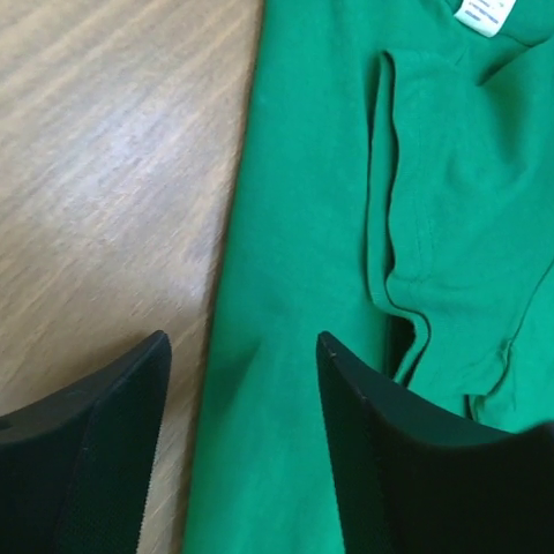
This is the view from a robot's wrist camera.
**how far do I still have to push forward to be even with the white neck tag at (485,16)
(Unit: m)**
0.147 meters.

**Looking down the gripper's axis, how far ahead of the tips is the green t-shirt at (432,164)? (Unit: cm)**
8.5 centimeters.

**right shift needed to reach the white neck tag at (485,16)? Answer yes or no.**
Yes.

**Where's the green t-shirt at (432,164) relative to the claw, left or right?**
Right.

